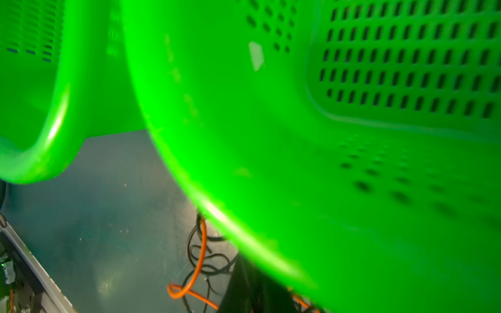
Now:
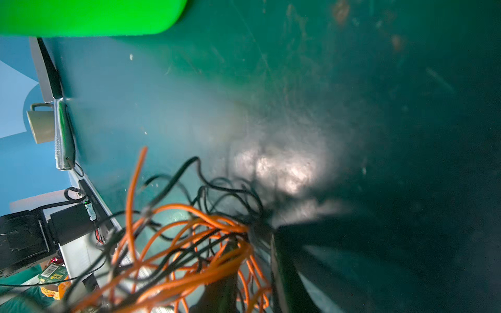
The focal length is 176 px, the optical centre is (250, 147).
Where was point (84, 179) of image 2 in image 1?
[4, 232]
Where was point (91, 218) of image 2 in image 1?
[8, 281]
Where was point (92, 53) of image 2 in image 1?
hidden
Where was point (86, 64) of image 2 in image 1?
hidden
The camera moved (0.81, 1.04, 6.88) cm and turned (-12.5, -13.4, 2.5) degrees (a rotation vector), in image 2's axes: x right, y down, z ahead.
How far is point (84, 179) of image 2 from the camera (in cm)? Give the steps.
In image 1: (4, 232)
Lens distortion: small, but non-square pixels can throw off triangulation
Estimated depth ≈ 41.2 cm
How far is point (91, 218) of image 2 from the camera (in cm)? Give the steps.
In image 1: (8, 281)
Lens distortion: small, but non-square pixels can throw off triangulation
Estimated depth ≈ 37.3 cm
